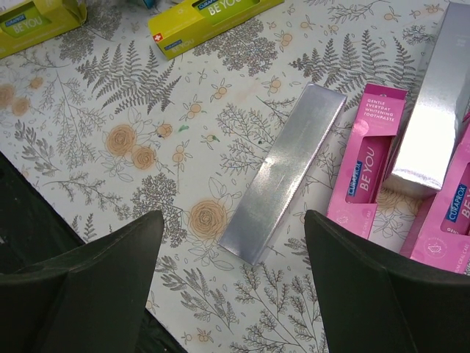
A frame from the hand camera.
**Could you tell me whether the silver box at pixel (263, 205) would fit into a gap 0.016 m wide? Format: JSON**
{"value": false}

